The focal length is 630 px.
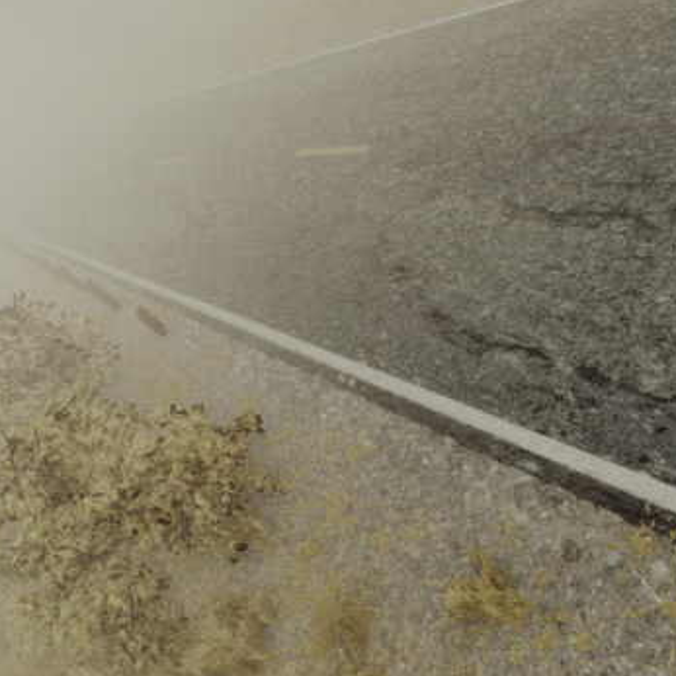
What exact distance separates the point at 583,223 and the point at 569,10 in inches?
181

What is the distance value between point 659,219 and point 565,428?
2.26 m

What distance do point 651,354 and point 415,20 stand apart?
1020 centimetres

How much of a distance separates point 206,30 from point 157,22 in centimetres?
1205

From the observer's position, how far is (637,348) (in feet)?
19.0

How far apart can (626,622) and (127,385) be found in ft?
28.5

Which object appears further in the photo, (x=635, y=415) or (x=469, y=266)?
(x=469, y=266)

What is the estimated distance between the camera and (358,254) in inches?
352

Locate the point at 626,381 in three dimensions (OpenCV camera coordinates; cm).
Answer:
(237, 31, 569)

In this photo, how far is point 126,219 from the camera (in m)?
16.4

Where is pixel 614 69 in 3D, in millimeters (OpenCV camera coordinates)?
(3426, -3399, 7866)

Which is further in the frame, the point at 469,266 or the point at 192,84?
the point at 192,84

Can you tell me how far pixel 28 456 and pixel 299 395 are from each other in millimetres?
3369

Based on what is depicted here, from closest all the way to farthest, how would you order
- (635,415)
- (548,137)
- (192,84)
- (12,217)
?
1. (635,415)
2. (548,137)
3. (192,84)
4. (12,217)

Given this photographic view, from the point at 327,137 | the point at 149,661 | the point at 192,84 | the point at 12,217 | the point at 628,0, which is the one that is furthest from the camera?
the point at 12,217

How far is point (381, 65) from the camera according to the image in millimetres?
12177

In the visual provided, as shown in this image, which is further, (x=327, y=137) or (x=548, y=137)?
(x=327, y=137)

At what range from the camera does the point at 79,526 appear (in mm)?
6417

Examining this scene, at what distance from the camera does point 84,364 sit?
10.6 m

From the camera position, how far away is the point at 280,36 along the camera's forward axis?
18.6 meters

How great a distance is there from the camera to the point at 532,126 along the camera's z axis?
26.8 feet

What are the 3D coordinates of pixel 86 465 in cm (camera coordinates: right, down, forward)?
(-261, 129, 644)
